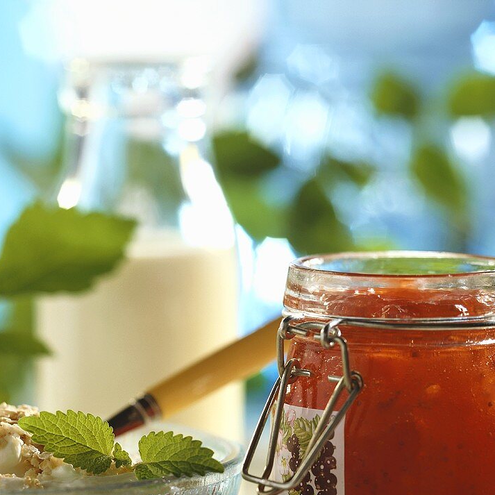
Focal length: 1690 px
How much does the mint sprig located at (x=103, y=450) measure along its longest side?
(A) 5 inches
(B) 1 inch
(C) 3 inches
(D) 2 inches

D

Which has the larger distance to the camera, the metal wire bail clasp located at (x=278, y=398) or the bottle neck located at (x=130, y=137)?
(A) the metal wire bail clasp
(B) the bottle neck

B

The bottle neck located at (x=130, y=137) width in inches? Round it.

2 inches

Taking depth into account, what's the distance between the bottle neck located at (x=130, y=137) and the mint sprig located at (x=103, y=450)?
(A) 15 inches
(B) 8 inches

B

